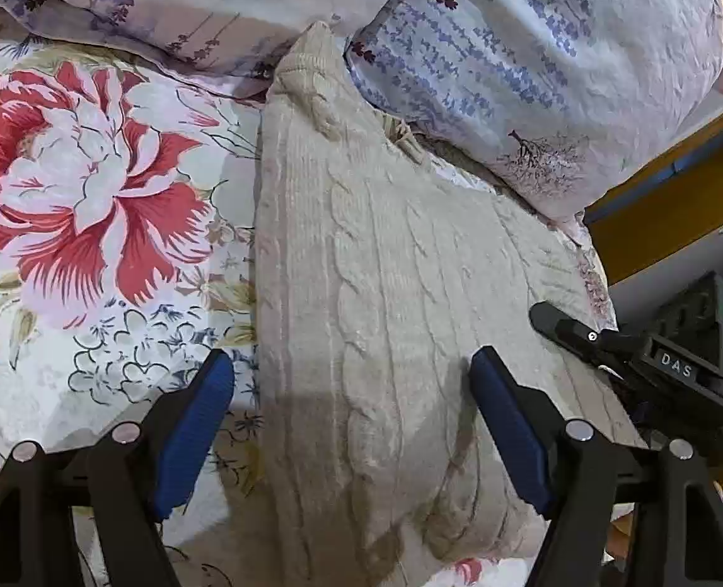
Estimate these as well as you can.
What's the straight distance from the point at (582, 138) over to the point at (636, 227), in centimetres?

151.2 cm.

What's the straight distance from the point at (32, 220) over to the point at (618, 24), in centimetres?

39.0 cm.

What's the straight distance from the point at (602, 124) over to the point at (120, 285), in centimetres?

39.3 cm.

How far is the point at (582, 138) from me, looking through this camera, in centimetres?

31.2 cm.

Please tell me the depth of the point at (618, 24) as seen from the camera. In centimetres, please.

20.6 cm.

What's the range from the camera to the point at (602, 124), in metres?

0.294 m.

